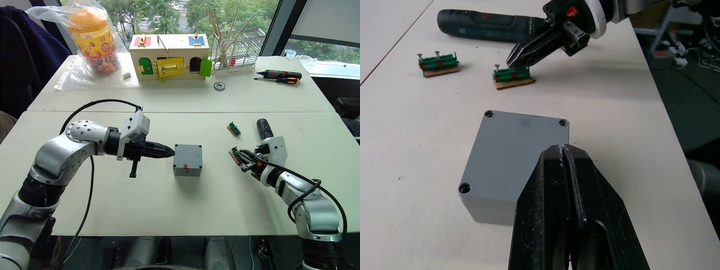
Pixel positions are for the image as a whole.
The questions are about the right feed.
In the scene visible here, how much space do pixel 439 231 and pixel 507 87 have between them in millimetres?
174

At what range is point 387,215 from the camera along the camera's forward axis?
0.576ft

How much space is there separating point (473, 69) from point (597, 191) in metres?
0.274

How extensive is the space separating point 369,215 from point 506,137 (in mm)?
128

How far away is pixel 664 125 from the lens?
25.9 centimetres

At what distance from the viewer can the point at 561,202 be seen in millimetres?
61

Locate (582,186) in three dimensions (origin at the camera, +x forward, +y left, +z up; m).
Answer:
(0.066, -0.013, -0.016)

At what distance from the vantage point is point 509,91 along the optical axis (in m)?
0.274

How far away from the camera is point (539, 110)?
25.8cm

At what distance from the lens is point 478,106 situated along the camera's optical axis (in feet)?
0.839

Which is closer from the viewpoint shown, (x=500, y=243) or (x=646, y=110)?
(x=500, y=243)

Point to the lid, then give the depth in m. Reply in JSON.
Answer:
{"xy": [520, 146], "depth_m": 0.163}

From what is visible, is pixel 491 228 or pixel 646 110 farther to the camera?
pixel 646 110

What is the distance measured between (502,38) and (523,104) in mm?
132

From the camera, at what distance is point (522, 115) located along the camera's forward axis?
0.181 meters

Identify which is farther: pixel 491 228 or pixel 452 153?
pixel 452 153

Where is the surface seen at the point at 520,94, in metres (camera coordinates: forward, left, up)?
(0.272, 0.025, 0.049)

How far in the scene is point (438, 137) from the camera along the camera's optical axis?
225 millimetres
